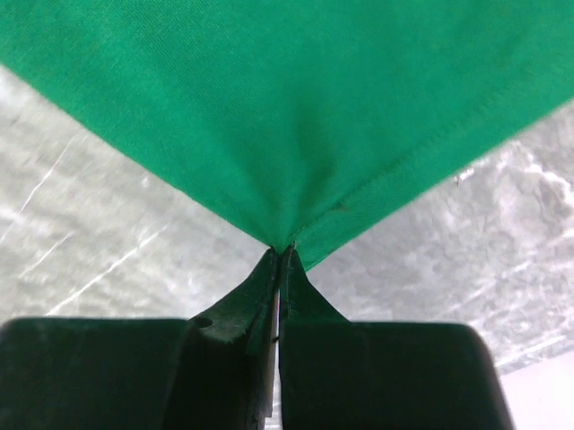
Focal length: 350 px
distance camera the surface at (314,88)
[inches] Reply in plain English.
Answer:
The distance from the camera to the surface at (314,88) comes out to 4.4 inches.
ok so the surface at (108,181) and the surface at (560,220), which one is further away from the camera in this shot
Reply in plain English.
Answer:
Of the surface at (108,181) and the surface at (560,220), the one with the larger depth is the surface at (560,220).
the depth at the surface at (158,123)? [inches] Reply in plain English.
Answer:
The scene depth at the surface at (158,123) is 4.4 inches.
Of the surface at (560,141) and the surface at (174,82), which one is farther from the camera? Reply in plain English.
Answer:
In this photo, of the surface at (174,82) and the surface at (560,141), the more distant one is the surface at (560,141).
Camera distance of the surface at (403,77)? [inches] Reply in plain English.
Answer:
From where the picture was taken, the surface at (403,77) is about 4.5 inches away.
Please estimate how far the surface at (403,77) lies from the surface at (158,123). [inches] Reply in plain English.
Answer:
The segment joining the surface at (403,77) and the surface at (158,123) has a length of 3.2 inches.
